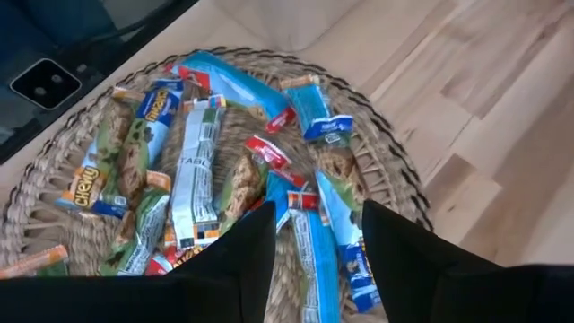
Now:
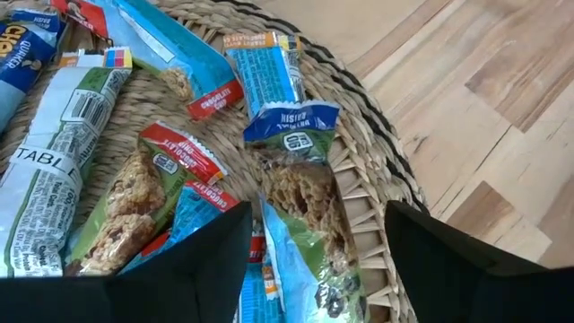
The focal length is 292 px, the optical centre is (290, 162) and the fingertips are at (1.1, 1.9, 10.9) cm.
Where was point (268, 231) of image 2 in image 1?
[320, 187]
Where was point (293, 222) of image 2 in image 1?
[334, 180]
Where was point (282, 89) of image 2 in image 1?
[320, 110]
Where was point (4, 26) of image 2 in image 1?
[156, 91]
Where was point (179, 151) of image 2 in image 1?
[264, 151]
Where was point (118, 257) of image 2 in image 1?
[240, 210]
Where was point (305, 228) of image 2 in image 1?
[341, 182]
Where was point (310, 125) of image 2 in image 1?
[338, 128]
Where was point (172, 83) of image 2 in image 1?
[255, 113]
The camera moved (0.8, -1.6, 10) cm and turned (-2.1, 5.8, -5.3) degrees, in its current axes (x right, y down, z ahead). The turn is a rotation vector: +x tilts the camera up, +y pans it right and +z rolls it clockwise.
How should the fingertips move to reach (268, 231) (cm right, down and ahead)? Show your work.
Match in image 1: (320, 187)
Lens distortion: small
Corrected for the turn = (320, 187) rotated by (2.1, -5.8, 5.3) degrees = (288, 177)
Parallax in y = 177 - 231 = -54 px
Pixels from centre = 177 - 162 = 15 px
Depth = (focal length × move down - pixels from centre × move ahead) / parallax = (292 × (-1.6) - 15 × 10) / (-54) = (-467.2 - 150) / (-54) = -617.2 / (-54) = 11.4 cm
Right of the camera = (x - centre x) × depth / focal length = (268 - 290) × 11.4 / 292 = -0.9 cm
Down from the camera = (y - centre y) × depth / focal length = (231 - 162) × 11.4 / 292 = 2.7 cm
Offset = (right, down, depth) - fingertips = (-0.9, 2.7, 11.4) - (1.1, 1.9, 10.9) = (-2.0, 0.8, 0.5) cm
Between the fingers? yes
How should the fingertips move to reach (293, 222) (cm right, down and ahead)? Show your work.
Match in image 1: (334, 180)
Lens distortion: small
Corrected for the turn = (334, 180) rotated by (2.1, -5.8, 5.3) degrees = (303, 172)
Parallax in y = 172 - 222 = -50 px
Pixels from centre = 172 - 162 = 10 px
Depth = (focal length × move down - pixels from centre × move ahead) / parallax = (292 × (-1.6) - 10 × 10) / (-50) = (-467.2 - 100) / (-50) = -567.2 / (-50) = 11.3 cm
Right of the camera = (x - centre x) × depth / focal length = (293 - 290) × 11.3 / 292 = 0.1 cm
Down from the camera = (y - centre y) × depth / focal length = (222 - 162) × 11.3 / 292 = 2.3 cm
Offset = (right, down, depth) - fingertips = (0.1, 2.3, 11.3) - (1.1, 1.9, 10.9) = (-1.0, 0.4, 0.4) cm
Between the fingers? yes
